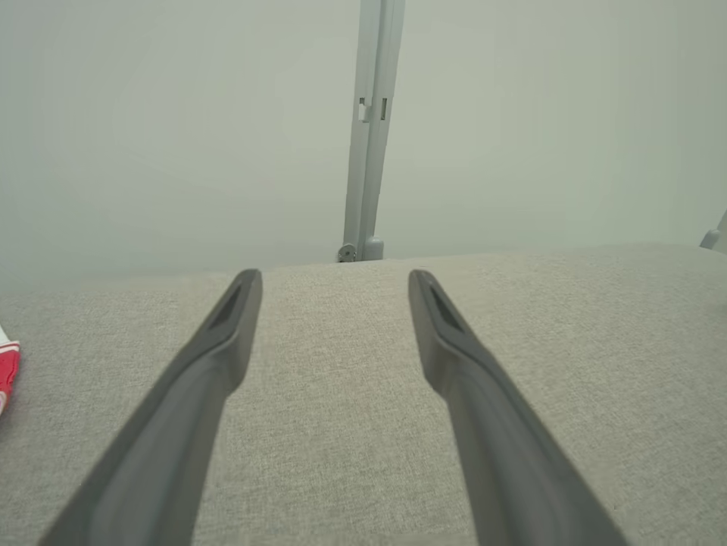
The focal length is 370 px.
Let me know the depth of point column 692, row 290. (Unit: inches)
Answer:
16.7
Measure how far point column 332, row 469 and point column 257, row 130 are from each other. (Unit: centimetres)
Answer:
51.0
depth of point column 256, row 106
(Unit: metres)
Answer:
0.540
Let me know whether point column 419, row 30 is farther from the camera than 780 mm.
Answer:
No.
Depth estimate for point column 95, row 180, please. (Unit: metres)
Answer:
0.519
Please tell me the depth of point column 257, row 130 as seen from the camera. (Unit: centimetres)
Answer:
55.7
